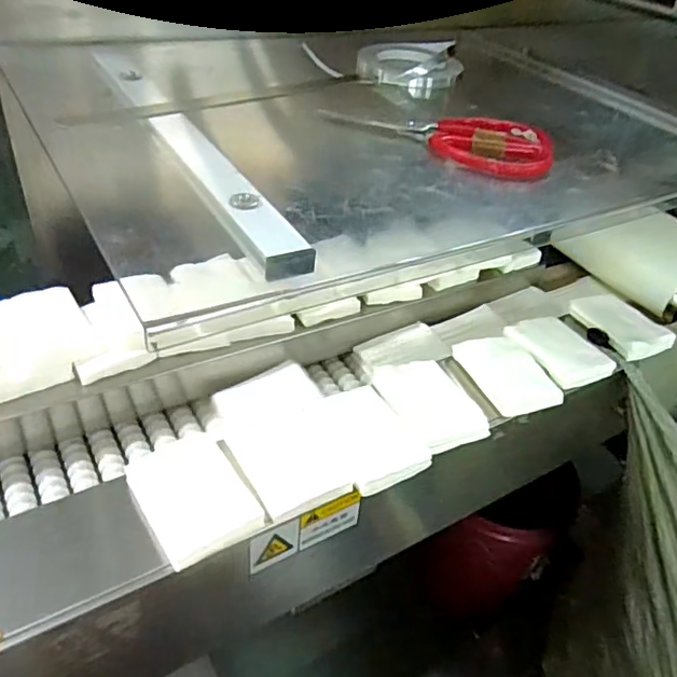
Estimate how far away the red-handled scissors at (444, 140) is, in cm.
50.4
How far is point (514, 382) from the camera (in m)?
0.61
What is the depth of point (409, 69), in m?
0.62
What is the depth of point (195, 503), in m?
0.47
